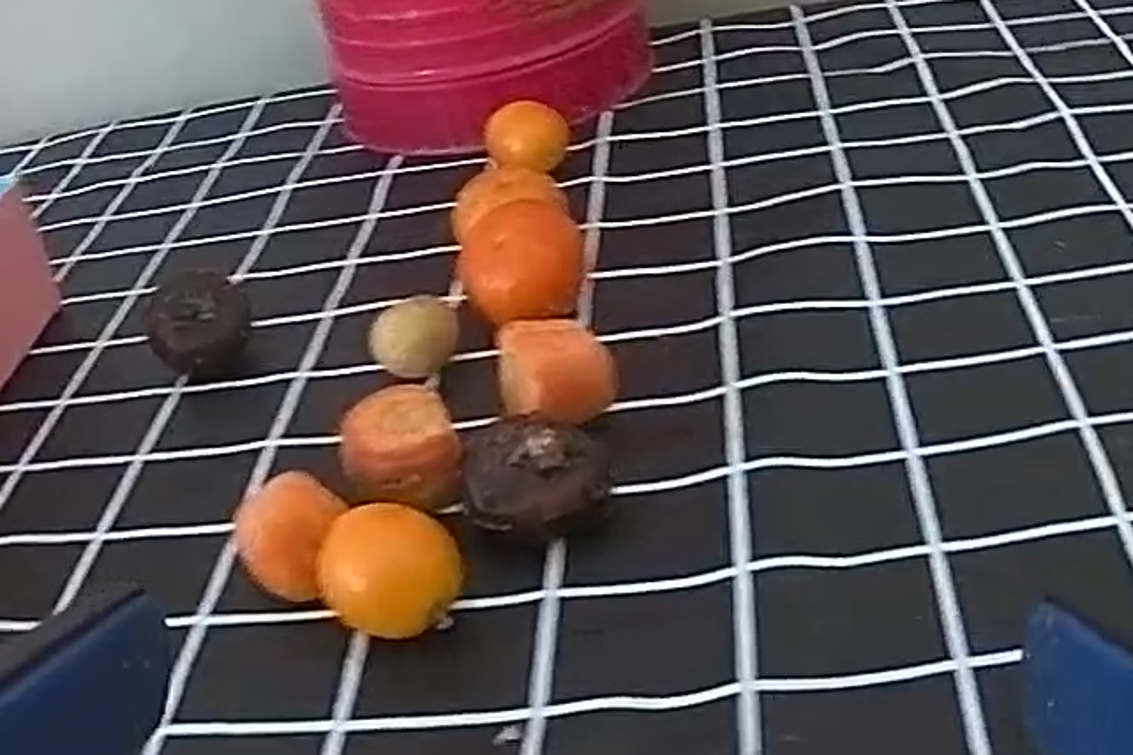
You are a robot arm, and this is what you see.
Prompt: How much distance lies between the dark fruit at (x=539, y=480) and the small orange at (x=390, y=568), point to point, in cm? Number only.
Response: 5

Prompt: The small orange at (x=390, y=568): how wide, in cm? Number only.
Response: 3

Prompt: I'm wondering whether the dark fruit at (x=539, y=480) is less wide than 7 centimeters. (Y/N)
Response: Y

